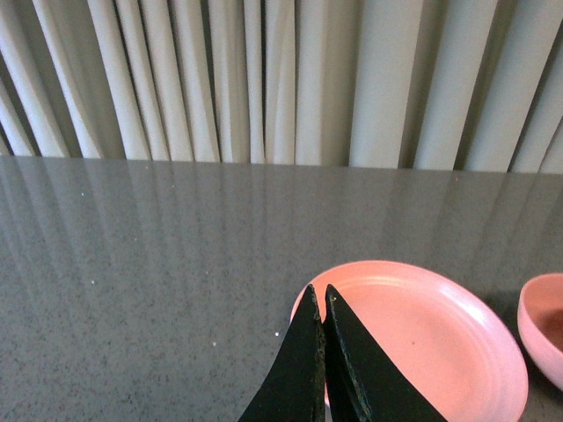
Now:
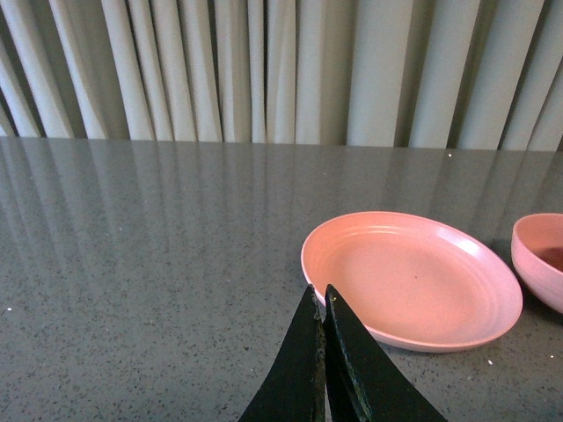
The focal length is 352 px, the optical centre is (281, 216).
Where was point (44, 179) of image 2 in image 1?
[34, 208]
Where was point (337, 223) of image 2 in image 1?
[332, 276]
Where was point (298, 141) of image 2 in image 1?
[298, 162]
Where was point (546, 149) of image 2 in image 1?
[560, 172]
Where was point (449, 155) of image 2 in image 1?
[456, 179]
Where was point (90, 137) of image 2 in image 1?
[85, 156]
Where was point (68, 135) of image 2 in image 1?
[63, 154]
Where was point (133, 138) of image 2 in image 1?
[129, 158]
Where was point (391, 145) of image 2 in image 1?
[394, 167]
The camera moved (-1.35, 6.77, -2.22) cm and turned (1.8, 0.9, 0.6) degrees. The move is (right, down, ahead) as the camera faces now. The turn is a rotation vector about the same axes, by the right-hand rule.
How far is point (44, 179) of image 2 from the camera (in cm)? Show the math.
Same point in image 1: (34, 208)
Lens distortion: small
With the camera's turn undone = (34, 208) rotated by (-1.8, -0.9, -0.6) degrees = (26, 222)
Shift in y = 222 - 179 = 43 px
Pixels from centre = 222 - 216 = 6 px
Depth = (focal length × move down - pixels from centre × move ahead) / shift = (352 × 6.77 - 6 × (-2.22)) / 43 = (2383.04 - (-13.32)) / 43 = 2396.36 / 43 = 55.7 cm
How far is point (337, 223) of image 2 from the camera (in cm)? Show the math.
Same point in image 1: (332, 276)
Lens distortion: small
With the camera's turn undone = (332, 276) rotated by (-1.8, -0.9, -0.6) degrees = (327, 287)
Shift in y = 287 - 223 = 64 px
Pixels from centre = 287 - 216 = 71 px
Depth = (focal length × move down - pixels from centre × move ahead) / shift = (352 × 6.77 - 71 × (-2.22)) / 64 = (2383.04 - (-157.62)) / 64 = 2540.66 / 64 = 39.7 cm
